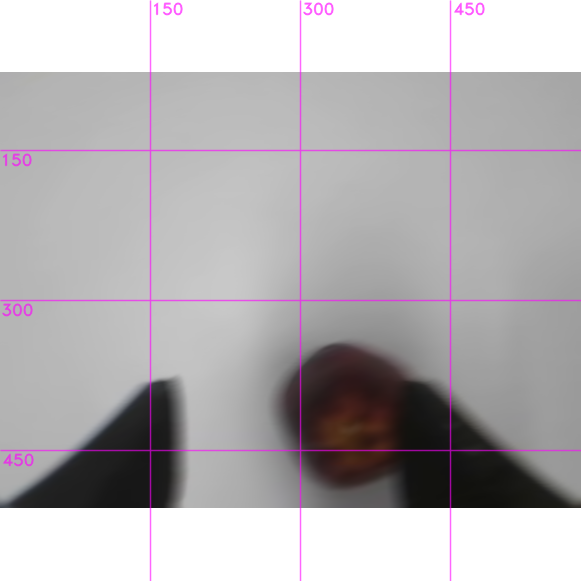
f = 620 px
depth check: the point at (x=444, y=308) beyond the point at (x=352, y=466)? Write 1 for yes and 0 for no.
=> 1
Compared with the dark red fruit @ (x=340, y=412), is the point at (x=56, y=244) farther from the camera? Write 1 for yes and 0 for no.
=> 1
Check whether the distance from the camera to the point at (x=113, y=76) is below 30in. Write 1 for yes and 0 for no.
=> 1
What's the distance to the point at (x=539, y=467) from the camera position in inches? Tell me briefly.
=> The camera is separated from the point at (x=539, y=467) by 14.1in.
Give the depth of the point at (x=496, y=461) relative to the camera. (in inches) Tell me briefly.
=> From the lens, the point at (x=496, y=461) is about 3.6in away.
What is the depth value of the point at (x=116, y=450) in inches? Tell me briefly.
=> The depth at the point at (x=116, y=450) is 3.5in.
